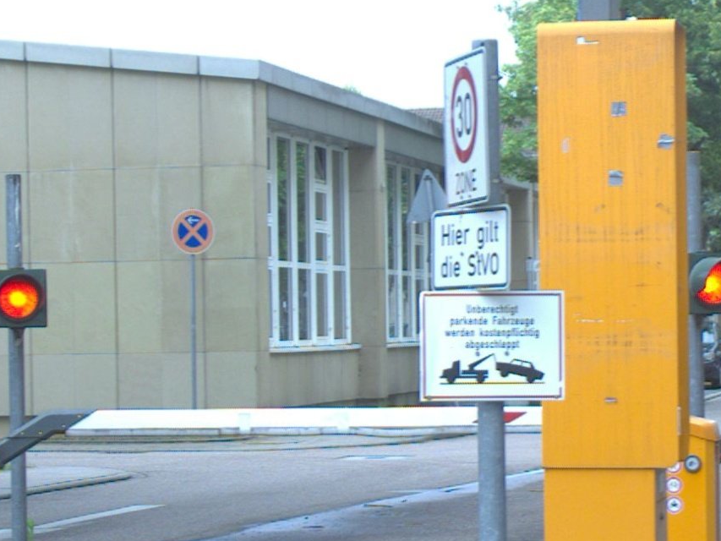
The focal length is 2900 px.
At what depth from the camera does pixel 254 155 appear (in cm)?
3899

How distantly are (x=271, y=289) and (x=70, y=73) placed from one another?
408cm

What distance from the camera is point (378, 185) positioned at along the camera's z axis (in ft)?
153

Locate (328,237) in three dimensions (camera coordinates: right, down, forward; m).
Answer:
(-0.49, -0.51, 44.03)

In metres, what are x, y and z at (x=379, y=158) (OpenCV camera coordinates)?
(0.29, -1.79, 46.57)

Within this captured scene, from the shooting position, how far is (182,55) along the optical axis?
39169 millimetres

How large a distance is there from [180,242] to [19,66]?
332 centimetres

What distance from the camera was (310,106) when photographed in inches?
1594

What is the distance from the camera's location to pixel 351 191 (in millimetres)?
45178

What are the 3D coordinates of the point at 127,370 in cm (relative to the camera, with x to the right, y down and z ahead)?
(-318, 135, 3930)

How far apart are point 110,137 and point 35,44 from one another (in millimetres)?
1659

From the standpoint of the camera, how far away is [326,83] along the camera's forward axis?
41.2 meters

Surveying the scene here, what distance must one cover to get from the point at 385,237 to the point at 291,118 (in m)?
7.28

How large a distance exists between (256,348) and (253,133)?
2886mm

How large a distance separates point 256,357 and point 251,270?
1.16 meters

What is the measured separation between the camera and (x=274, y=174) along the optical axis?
128 ft

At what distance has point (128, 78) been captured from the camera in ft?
129

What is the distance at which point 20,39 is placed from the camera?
39.6 metres
